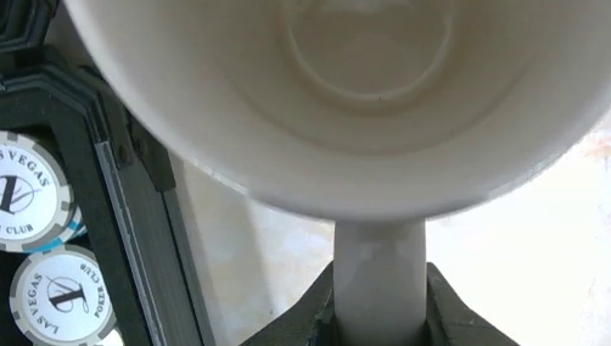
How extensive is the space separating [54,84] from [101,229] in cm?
4.8

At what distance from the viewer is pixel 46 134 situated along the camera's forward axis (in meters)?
0.19

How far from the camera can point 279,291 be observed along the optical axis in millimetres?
241

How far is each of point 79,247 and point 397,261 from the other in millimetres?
139

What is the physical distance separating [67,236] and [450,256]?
0.15 m

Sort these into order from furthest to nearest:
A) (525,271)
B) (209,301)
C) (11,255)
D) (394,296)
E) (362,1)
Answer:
1. (209,301)
2. (525,271)
3. (11,255)
4. (362,1)
5. (394,296)

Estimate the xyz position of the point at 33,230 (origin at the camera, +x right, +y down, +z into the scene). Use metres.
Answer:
(-0.089, 0.020, 0.188)

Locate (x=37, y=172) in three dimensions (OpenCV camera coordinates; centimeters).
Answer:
(-8.6, 0.0, 18.4)

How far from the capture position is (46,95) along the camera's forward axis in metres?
0.18

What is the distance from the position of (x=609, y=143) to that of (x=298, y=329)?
0.18 m

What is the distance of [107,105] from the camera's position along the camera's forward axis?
0.18 m

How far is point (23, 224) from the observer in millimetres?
187

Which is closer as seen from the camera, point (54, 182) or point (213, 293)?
point (54, 182)

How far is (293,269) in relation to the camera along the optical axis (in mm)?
238

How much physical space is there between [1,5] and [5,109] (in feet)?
0.10

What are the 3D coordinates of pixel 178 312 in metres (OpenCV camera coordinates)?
(-0.048, 0.054, 0.208)

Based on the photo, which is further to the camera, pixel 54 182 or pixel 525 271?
pixel 525 271

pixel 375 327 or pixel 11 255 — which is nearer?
pixel 375 327

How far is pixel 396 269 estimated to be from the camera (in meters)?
0.10

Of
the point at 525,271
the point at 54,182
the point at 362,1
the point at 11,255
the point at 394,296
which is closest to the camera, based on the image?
the point at 394,296

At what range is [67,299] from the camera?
20.1cm

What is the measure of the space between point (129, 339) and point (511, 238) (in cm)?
15.9

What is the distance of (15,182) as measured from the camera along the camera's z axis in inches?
7.28
